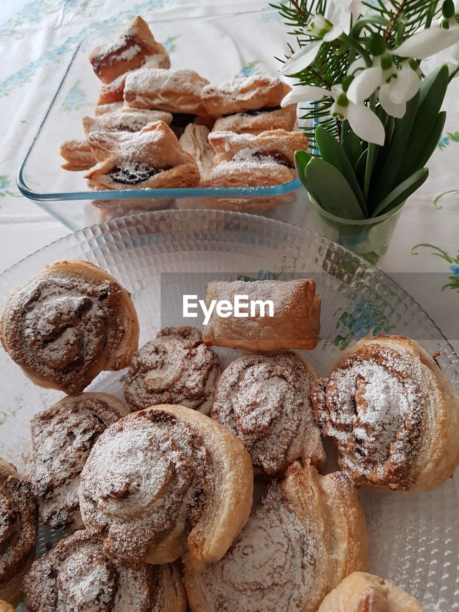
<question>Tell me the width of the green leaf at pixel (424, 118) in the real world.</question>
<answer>17 mm</answer>
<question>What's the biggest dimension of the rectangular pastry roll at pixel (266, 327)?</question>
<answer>62 mm</answer>
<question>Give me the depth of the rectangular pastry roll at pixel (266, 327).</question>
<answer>375 mm</answer>
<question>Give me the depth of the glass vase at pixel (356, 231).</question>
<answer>398 mm</answer>
